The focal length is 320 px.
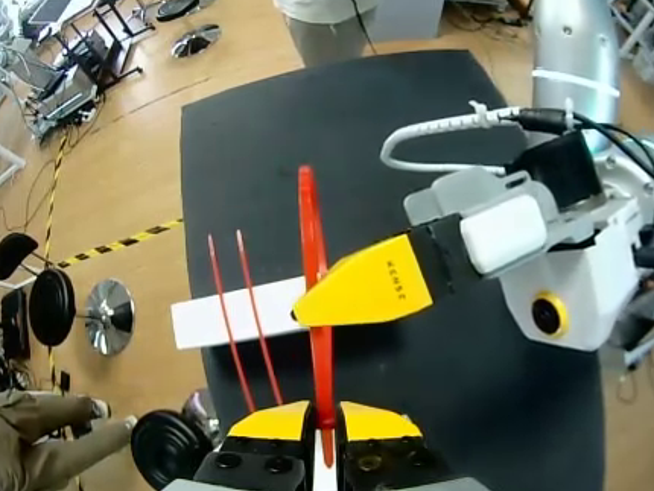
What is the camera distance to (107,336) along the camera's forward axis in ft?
4.209

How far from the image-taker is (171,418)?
787 mm

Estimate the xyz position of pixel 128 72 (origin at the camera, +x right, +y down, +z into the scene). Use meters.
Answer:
(-1.427, -1.280, 1.758)

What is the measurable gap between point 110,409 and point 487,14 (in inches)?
138.37

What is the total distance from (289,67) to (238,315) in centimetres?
167.9

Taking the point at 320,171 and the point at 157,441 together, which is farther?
the point at 157,441

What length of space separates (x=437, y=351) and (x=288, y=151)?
427 millimetres

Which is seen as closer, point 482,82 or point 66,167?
point 482,82

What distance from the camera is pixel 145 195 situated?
1.494 metres

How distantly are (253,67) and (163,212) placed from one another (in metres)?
0.985

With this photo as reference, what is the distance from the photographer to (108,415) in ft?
3.895

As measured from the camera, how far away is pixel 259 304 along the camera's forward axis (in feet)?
1.269

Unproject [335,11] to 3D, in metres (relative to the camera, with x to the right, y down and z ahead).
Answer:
(0.019, -0.571, 0.631)

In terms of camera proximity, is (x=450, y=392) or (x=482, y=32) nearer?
(x=450, y=392)

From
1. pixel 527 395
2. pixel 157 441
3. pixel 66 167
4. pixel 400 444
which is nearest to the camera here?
pixel 400 444

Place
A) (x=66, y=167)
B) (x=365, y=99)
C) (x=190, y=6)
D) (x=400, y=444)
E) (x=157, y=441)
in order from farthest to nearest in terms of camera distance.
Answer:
(x=66, y=167) → (x=190, y=6) → (x=157, y=441) → (x=365, y=99) → (x=400, y=444)

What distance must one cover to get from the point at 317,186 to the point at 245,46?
5.766 feet

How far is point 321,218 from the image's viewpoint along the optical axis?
528mm

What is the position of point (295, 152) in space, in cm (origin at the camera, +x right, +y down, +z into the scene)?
(-5.6, -16.9, 56.7)

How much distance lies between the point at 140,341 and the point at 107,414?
0.474m

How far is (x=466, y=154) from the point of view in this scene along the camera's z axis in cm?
54.2

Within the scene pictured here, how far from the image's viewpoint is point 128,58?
1.895 metres

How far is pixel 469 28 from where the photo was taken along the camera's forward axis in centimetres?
170.0
